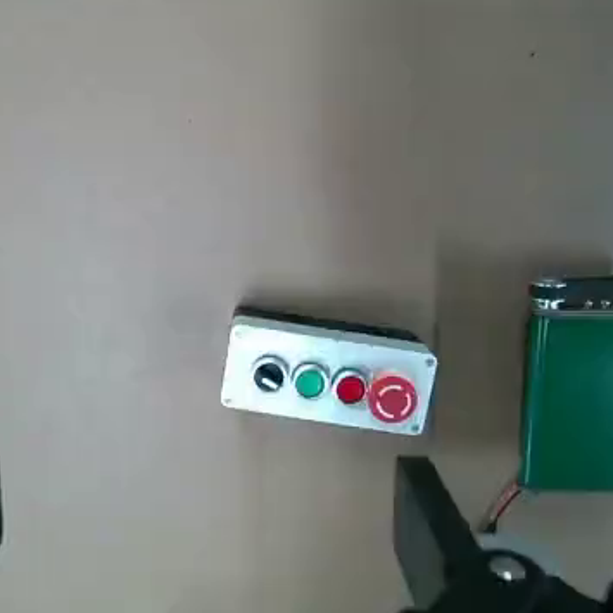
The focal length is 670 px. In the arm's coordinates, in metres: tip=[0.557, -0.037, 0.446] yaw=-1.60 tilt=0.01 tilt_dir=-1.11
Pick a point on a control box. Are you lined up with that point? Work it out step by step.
Control box: pixel (294, 365)
Where the gripper would land: (232, 245)
Gap right in the picture ≈ 0.051 m
Gap up in the picture ≈ -0.091 m
Picture right, in the arm's axes = (cos(yaw), sin(yaw)) = (cos(-1.60), sin(-1.60)) = (-0.029, -1.000)
Picture up, in the arm's axes = (-sin(yaw), cos(yaw)) = (1.000, -0.029)
Move = gap right × picture right + gap up × picture up = 0.051 × (-0.029, -1.000) + (-0.091) × (1.000, -0.029) = (-0.092, -0.048) m
New position = tip + move = (0.557, -0.037) + (-0.092, -0.048) = (0.465, -0.085) m
Length of the move = √((-0.092)² + (-0.048)²) = 0.104 m
Lined up (within 0.02 m)? 0.104 ≥ 0.02, so no
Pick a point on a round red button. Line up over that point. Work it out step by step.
Round red button: pixel (394, 399)
Where the gripper would land: (232, 245)
Gap right in the picture ≈ 0.128 m
Gap up in the picture ≈ -0.113 m
Picture right, in the arm's axes = (cos(yaw), sin(yaw)) = (cos(-1.60), sin(-1.60)) = (-0.029, -1.000)
Picture up, in the arm's axes = (-sin(yaw), cos(yaw)) = (1.000, -0.029)
Move = gap right × picture right + gap up × picture up = 0.128 × (-0.029, -1.000) + (-0.113) × (1.000, -0.029) = (-0.117, -0.125) m
New position = tip + move = (0.557, -0.037) + (-0.117, -0.125) = (0.440, -0.162) m
Length of the move = √((-0.117)² + (-0.125)²) = 0.171 m
Lined up to begin with (within 0.02 m)? 0.171 ≥ 0.02, so no
